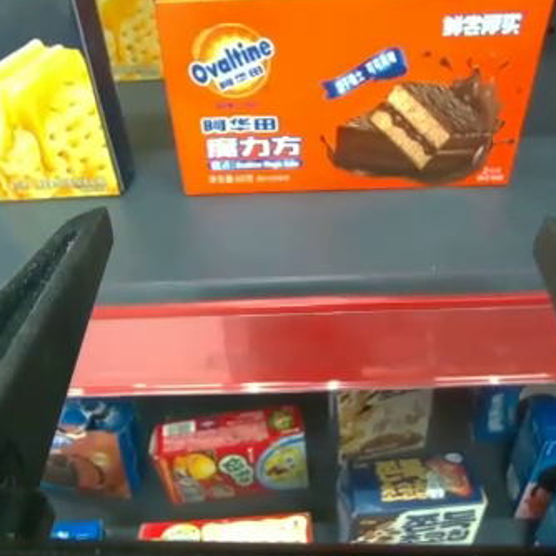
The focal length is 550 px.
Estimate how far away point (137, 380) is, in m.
0.235
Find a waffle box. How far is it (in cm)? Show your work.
Position in the image: (358, 92)
Endpoints: (168, 87), (534, 75)
Span in pixels = √((534 - 168)² + (87 - 75)²) = 366 px
Actual span ≈ 16.8 cm
Distance = focal length · actual span / span in pixels = 550 · 16.8 / 366 = 25.2 cm
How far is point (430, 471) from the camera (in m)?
0.441
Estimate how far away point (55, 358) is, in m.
0.095
